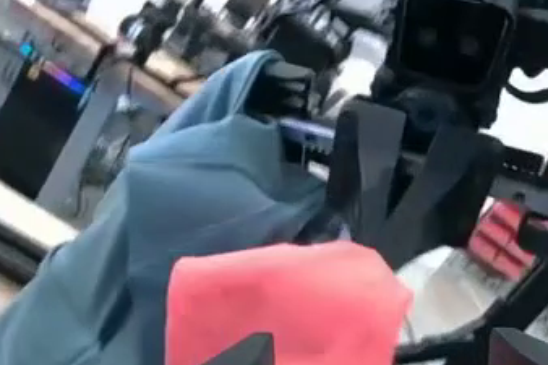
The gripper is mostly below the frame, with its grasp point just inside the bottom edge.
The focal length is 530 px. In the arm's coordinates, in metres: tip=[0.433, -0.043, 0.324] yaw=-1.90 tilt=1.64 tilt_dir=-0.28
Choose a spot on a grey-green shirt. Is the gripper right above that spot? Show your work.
Grey-green shirt: at (164, 242)
Going straight down, the gripper lands: below the image
Error right in the image ~ -0.064 m
Error up in the image ~ 0.121 m
Image right, in the arm's axes = (cos(yaw), sin(yaw)) = (cos(-1.90), sin(-1.90)) = (-0.323, -0.946)
Image up, in the arm's axes = (-sin(yaw), cos(yaw)) = (0.946, -0.323)
Move = error right * image right + error up * image up = -0.064 * (-0.323, -0.946) + 0.121 * (0.946, -0.323) = (0.135, 0.021) m
Goal = tip + move = (0.433, -0.043) + (0.135, 0.021) = (0.568, -0.022) m
Distance to move = sqrt(0.135**2 + 0.021**2) = 0.137 m
Lined up (within 0.02 m)? 0.137 >= 0.02, so no
